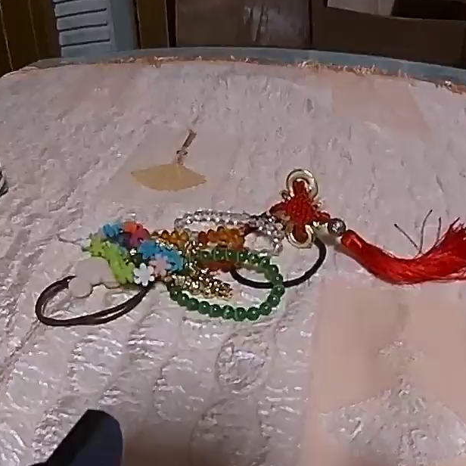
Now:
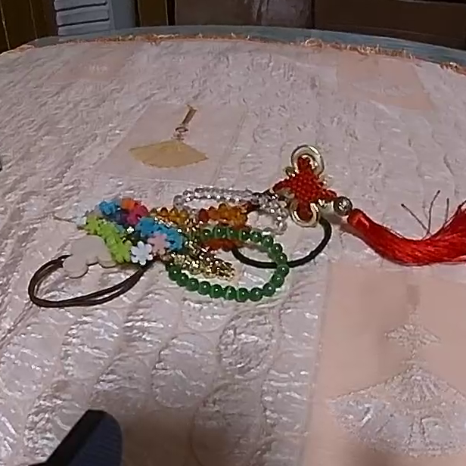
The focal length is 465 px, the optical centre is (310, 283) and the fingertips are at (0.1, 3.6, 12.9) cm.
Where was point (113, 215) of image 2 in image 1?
[116, 238]
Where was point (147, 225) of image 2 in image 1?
[148, 248]
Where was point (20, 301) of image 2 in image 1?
[28, 320]
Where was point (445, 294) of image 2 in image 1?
[434, 312]
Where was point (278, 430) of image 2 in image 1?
[273, 442]
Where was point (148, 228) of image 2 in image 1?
[150, 251]
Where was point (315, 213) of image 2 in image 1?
[310, 235]
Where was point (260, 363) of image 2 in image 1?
[256, 379]
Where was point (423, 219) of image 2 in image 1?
[415, 238]
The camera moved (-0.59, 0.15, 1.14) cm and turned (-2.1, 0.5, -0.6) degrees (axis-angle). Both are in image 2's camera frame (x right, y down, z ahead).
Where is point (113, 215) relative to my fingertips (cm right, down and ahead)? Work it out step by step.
Match in image 1: (116, 238)
Lens distortion: too large to triangulate
Depth by eye ≈ 27.9 cm
Right of the camera ≈ -12.7 cm
Down from the camera ≈ -4.3 cm
Offset = (right, down, depth) - fingertips = (-12.7, -4.3, 27.9) - (0.1, 3.6, 12.9) = (-12.8, -7.9, 15.0) cm
Between the fingers? no
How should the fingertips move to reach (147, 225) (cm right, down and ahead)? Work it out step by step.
Match in image 1: (148, 248)
Lens distortion: small
With the camera's turn undone = (148, 248) rotated by (2.1, -0.5, 0.6) degrees = (143, 229)
Disparity in x = 143 - 147 = -4 px, too small to triangulate
Depth by eye ≈ 26.2 cm
Right of the camera ≈ -9.7 cm
Down from the camera ≈ -3.4 cm
Offset = (right, down, depth) - fingertips = (-9.7, -3.4, 26.2) - (0.1, 3.6, 12.9) = (-9.8, -7.0, 13.3) cm
Between the fingers? no
